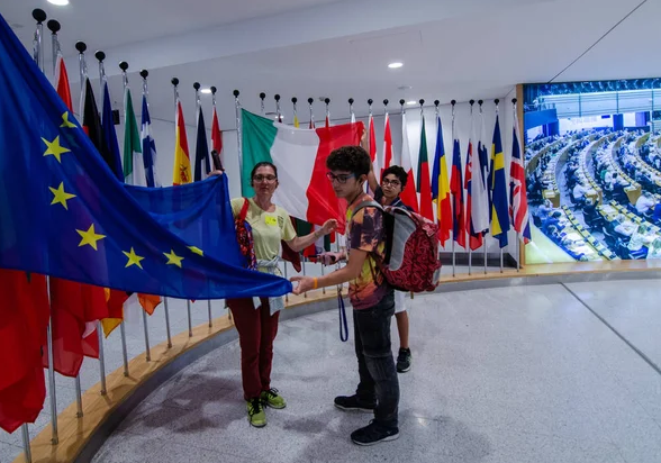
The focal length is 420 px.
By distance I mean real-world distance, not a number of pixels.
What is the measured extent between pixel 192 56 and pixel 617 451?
410 centimetres

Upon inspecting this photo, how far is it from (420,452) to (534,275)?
3.80m

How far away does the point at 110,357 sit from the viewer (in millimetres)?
3096

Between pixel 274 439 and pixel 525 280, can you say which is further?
pixel 525 280

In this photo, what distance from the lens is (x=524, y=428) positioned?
208 centimetres

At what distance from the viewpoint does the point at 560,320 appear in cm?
370

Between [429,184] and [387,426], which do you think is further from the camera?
[429,184]

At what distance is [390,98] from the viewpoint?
575 cm

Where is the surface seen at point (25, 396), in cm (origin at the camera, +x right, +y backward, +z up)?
(-104, -143, -56)

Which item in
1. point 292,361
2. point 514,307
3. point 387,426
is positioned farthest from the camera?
point 514,307

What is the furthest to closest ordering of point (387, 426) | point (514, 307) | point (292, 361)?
point (514, 307)
point (292, 361)
point (387, 426)

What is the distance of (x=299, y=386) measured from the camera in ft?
8.54

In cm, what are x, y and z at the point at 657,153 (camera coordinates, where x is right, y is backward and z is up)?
(436, -554, 104)

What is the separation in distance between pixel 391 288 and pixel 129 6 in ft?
9.52

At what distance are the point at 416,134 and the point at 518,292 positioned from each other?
9.69 ft

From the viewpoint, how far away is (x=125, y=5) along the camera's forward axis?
309cm

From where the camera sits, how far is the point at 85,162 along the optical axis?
57.5 inches

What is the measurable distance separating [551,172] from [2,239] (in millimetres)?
6054

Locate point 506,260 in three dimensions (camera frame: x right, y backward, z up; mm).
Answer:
(2630, -6217, -428)

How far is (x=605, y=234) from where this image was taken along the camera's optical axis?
565cm

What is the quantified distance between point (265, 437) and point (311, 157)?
2.11m

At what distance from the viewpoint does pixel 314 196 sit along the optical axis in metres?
3.36

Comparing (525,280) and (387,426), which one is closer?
(387,426)
